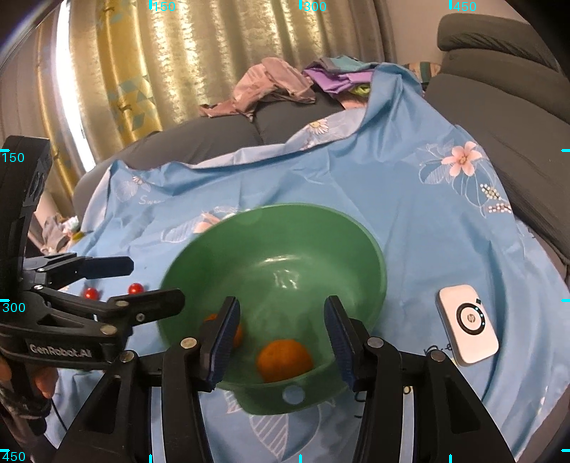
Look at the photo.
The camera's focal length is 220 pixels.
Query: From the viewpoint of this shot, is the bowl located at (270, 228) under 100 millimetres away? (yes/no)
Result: No.
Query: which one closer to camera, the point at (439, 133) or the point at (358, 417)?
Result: The point at (358, 417).
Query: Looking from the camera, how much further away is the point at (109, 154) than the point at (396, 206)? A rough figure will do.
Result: About 454 millimetres.
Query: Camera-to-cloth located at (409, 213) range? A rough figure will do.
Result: About 333 millimetres.
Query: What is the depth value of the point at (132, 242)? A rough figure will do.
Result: About 367 millimetres.
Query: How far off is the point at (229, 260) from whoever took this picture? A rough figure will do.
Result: About 271 millimetres.
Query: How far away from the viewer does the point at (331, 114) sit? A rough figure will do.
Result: About 569 millimetres.
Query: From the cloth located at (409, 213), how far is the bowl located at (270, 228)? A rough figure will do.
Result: About 244 millimetres.
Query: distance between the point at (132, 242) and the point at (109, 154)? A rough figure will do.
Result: About 889 millimetres.
